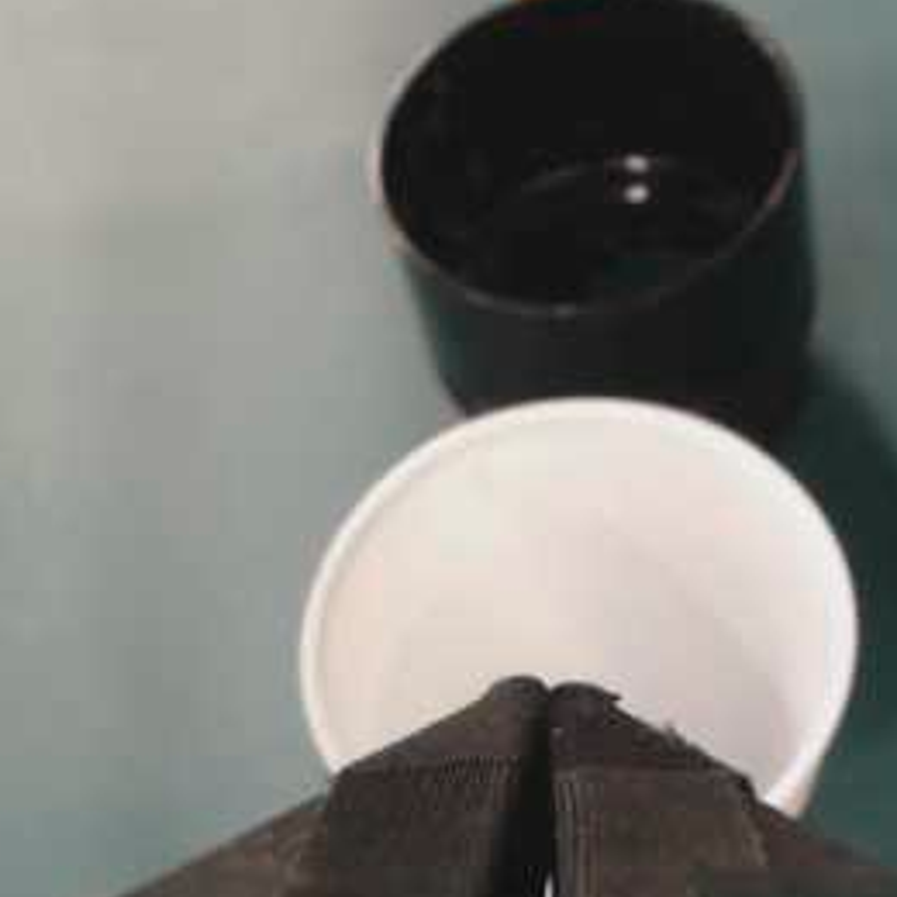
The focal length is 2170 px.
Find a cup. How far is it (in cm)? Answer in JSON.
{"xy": [591, 153], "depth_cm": 40.5}
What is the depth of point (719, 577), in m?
0.328
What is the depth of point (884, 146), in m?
0.428
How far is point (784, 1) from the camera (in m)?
0.450
